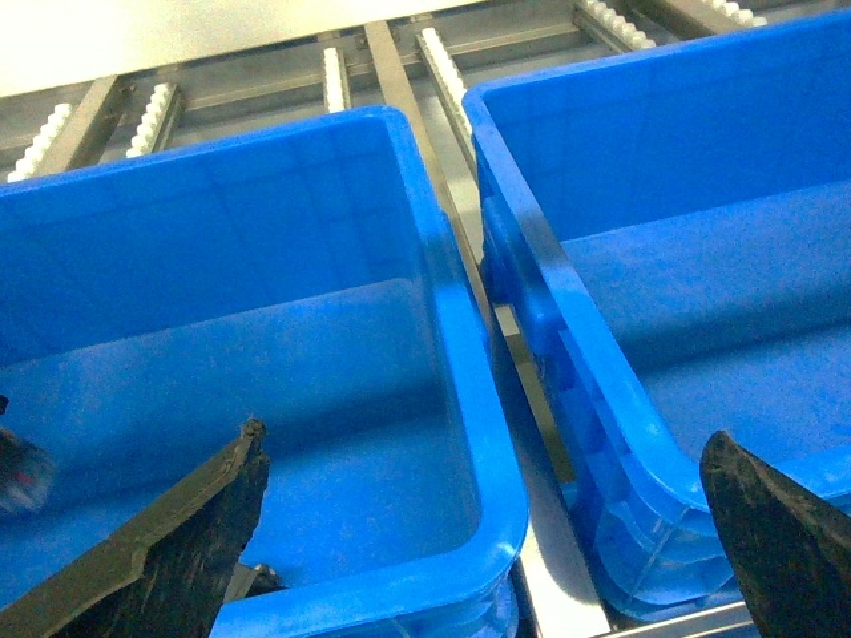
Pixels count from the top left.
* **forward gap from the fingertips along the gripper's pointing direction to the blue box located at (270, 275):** 33.7 cm
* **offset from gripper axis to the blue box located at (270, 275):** left by 15.5 cm and down by 11.8 cm
